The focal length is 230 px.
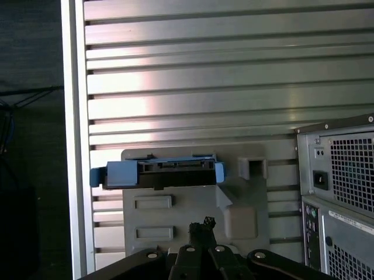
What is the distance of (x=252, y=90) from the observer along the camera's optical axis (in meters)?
0.359

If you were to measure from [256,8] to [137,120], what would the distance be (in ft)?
0.845

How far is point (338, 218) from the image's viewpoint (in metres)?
0.256

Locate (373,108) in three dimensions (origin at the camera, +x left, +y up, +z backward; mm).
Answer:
(-289, 54, -355)

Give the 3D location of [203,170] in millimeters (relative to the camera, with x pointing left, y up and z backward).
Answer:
(-14, -24, -202)

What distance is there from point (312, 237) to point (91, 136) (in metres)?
0.354

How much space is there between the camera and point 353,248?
23.6 centimetres

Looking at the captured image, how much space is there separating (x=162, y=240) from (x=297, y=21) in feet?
1.292

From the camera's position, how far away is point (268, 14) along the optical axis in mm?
360

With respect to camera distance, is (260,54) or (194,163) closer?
(194,163)

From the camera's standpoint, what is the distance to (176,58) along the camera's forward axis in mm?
361

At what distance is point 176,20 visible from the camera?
1.187 feet

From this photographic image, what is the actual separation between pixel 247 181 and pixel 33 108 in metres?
1.272

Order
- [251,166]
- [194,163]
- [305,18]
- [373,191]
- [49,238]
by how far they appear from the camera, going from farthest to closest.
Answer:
[49,238] → [305,18] → [251,166] → [373,191] → [194,163]

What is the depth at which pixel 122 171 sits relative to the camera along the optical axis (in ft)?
0.652

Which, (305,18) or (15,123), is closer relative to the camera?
(305,18)

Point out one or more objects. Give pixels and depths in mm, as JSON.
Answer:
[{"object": "disk", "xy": [169, 173], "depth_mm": 202}, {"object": "holder plate", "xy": [175, 216], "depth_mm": 347}]

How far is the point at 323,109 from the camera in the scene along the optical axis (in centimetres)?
35.7
